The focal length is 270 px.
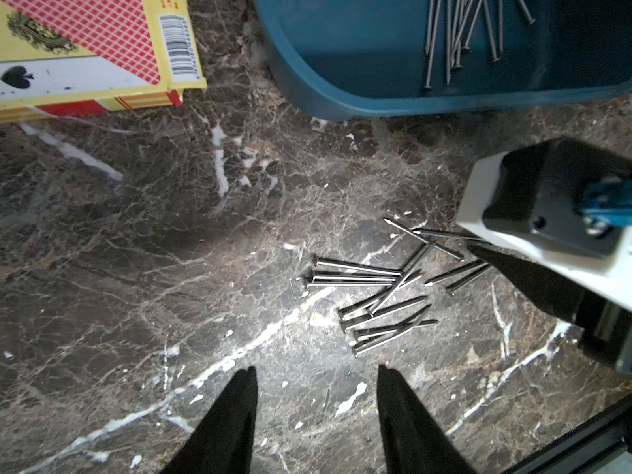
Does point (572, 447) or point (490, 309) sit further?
point (572, 447)

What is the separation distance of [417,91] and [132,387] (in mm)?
258

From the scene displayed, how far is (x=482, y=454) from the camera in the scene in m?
0.249

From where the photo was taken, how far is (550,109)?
0.219m

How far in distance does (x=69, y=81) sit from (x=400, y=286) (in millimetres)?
220

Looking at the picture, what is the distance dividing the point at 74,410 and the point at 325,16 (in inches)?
10.49

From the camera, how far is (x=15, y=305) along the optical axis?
14.4 centimetres

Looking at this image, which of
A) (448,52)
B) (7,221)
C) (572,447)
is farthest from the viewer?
(572,447)

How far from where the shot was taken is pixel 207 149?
15.8cm

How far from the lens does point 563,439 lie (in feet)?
0.910

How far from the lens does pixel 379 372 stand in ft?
0.311

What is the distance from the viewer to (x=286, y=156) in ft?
0.558

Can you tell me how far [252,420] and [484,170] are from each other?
0.418ft

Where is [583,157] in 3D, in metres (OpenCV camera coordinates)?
(0.085, -0.024, 0.083)

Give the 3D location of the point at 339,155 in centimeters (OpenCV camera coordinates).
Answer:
(1.6, -5.2, 17.9)

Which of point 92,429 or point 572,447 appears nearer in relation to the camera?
point 92,429

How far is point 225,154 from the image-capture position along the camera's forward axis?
161mm

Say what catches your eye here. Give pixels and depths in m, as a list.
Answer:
- desktop (110, 267): 0.153 m
- card pack (69, 54): 0.121 m
- box (306, 89): 0.112 m
